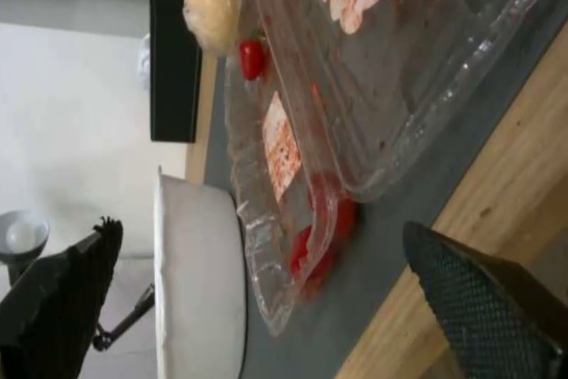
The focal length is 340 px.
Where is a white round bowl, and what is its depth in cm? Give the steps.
Position in the image: (199, 258)
Edge pixels: (155, 296), (245, 295)
Apparent size = sqrt((245 - 155)^2 + (296 - 295)^2) = 90 px
Physical size ≈ 9.3 cm
Distance = focal length * physical size / apparent size = 340 * 9.3 / 90 = 35.1 cm
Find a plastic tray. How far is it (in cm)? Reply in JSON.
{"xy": [370, 95], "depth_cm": 16.6}
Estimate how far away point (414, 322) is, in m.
0.149
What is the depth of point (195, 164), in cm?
73.5
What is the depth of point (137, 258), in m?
1.103
